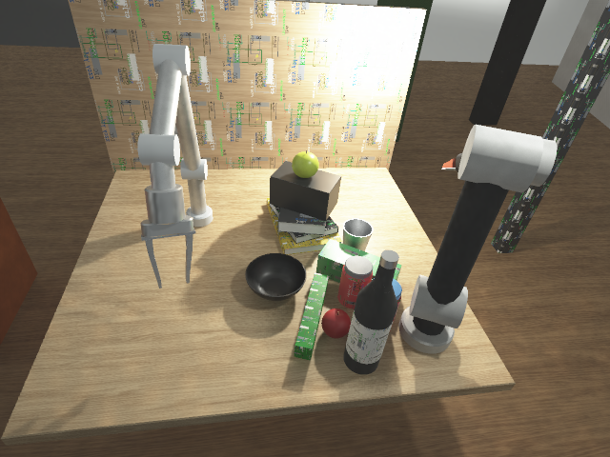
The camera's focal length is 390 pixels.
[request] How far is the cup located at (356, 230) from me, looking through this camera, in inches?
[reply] Approximately 43 inches.
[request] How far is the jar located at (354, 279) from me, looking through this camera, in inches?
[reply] Approximately 35 inches.
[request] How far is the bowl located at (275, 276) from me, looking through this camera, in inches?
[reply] Approximately 40 inches.
